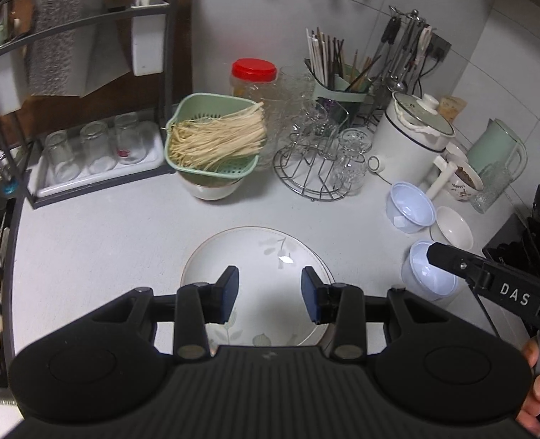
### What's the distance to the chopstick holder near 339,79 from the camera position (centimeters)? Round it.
54 cm.

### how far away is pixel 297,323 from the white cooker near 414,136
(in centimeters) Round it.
43 cm.

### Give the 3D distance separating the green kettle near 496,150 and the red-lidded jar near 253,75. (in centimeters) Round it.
78 cm.

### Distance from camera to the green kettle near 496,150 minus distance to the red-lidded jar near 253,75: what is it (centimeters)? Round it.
15 cm.

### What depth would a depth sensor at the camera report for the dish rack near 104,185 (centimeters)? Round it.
41 cm.

